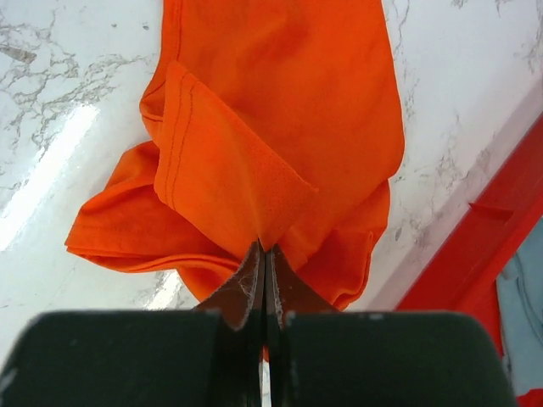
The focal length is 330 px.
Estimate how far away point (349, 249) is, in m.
0.290
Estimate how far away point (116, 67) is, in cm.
25.3
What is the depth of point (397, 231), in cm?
33.3
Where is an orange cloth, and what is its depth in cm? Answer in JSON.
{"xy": [270, 106], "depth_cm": 27.9}
